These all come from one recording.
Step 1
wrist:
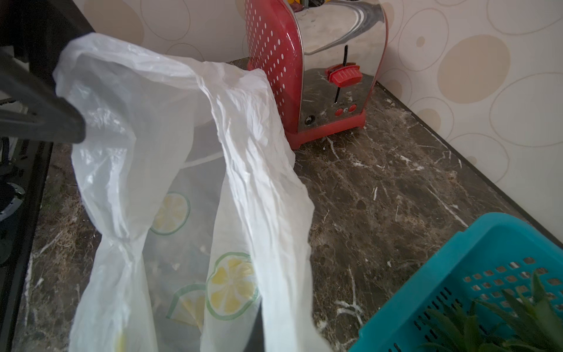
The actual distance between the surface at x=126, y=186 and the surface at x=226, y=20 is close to 0.567 meters.
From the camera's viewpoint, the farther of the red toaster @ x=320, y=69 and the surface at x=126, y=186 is the red toaster @ x=320, y=69.
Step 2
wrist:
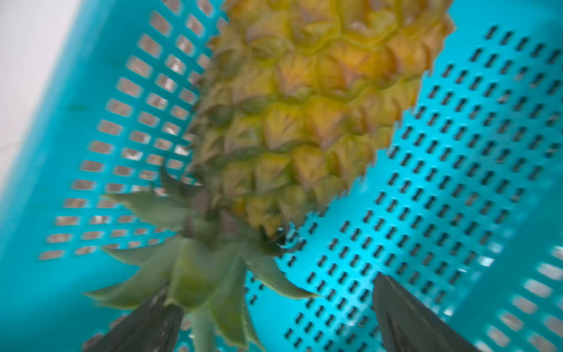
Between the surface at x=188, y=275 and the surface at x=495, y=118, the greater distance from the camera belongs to the surface at x=495, y=118.
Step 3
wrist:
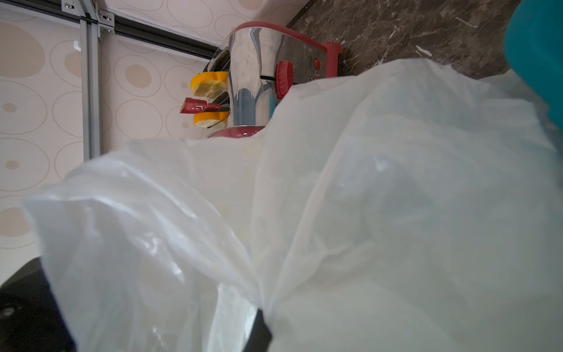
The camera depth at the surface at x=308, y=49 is 0.315 meters.
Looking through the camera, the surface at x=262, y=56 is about 0.282 meters away.
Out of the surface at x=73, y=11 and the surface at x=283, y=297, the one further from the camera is the surface at x=73, y=11.
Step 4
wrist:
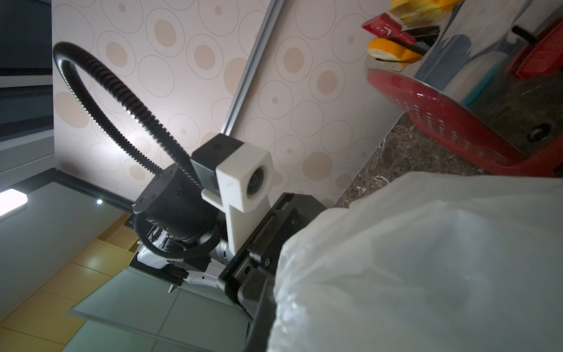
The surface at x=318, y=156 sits 0.666 meters from the camera.
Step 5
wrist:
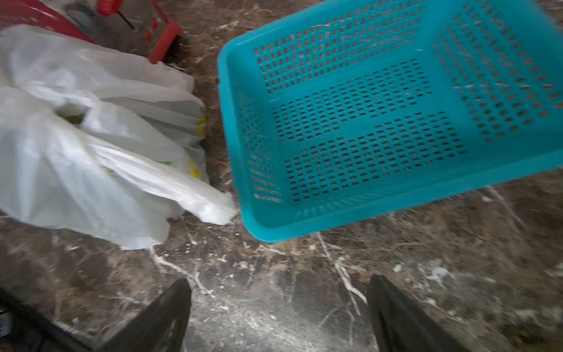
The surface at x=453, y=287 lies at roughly 0.246 meters from the camera.
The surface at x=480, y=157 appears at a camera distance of 0.268 meters.
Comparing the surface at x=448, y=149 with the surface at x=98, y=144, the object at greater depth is the surface at x=448, y=149.
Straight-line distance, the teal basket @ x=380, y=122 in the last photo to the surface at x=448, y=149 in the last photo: 0.099 meters.
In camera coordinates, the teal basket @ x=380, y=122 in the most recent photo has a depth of 0.313 meters.
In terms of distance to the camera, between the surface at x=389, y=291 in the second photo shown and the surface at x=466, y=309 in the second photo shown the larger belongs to the surface at x=466, y=309 in the second photo shown.
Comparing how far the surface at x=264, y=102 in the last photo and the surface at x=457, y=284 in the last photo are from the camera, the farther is the surface at x=264, y=102 in the last photo.
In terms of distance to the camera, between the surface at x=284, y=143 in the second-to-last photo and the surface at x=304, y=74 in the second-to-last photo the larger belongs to the surface at x=284, y=143 in the second-to-last photo.
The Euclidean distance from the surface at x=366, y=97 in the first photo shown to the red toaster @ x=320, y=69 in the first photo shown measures 0.120 meters.
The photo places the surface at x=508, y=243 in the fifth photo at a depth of 0.246 meters.
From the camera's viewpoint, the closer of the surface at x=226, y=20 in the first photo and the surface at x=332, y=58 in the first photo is the surface at x=332, y=58 in the first photo.
